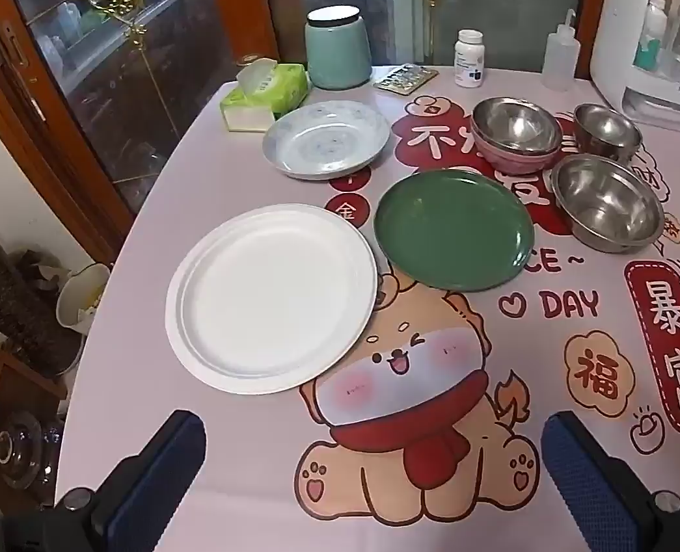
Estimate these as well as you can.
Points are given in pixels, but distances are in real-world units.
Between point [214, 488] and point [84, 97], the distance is 1.02 m.
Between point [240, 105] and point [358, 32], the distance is 0.23 m.
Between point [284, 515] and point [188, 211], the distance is 0.40 m.
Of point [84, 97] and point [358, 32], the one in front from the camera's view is point [358, 32].
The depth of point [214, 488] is 0.31 m.
